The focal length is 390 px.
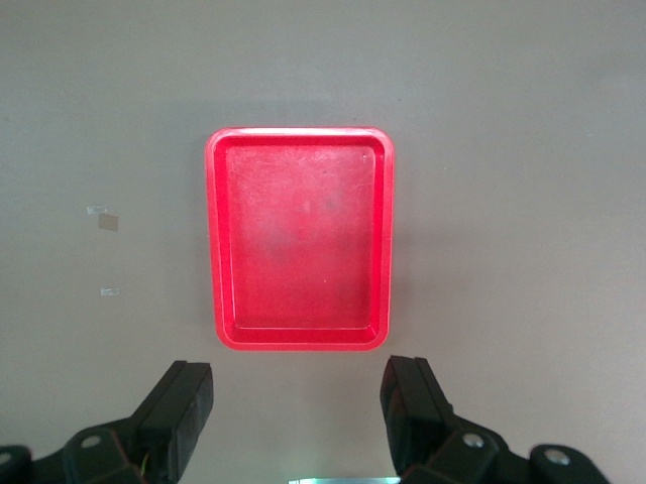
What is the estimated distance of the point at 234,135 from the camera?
54.2cm

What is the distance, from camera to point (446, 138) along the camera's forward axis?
564 millimetres

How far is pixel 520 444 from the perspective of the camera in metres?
0.669

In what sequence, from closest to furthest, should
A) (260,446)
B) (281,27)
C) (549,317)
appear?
(281,27) < (549,317) < (260,446)

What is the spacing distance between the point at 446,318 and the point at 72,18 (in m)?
0.699

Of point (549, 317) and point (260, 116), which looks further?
point (549, 317)

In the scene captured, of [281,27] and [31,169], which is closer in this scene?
[281,27]

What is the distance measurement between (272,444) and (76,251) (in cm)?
45.3

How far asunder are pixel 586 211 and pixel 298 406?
21.71 inches

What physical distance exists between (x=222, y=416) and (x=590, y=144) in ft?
2.363

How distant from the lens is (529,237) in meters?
0.592

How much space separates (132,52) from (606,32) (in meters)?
0.657

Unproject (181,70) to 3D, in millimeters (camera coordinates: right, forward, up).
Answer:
(-204, 549, 246)

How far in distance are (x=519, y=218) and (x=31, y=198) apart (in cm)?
73.9

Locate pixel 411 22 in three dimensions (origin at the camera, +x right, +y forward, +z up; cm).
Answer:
(11.8, 53.3, 30.4)

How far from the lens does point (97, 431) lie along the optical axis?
14.4cm

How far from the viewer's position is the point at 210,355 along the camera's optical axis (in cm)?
63.9

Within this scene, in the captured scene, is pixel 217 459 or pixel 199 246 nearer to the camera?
pixel 199 246

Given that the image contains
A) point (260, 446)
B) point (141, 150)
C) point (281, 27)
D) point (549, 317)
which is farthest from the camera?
point (260, 446)

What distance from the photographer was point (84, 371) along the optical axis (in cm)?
64.7

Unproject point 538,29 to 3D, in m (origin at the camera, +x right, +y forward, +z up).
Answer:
(0.293, 0.532, 0.295)

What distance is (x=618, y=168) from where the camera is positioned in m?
0.570

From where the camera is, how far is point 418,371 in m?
0.209
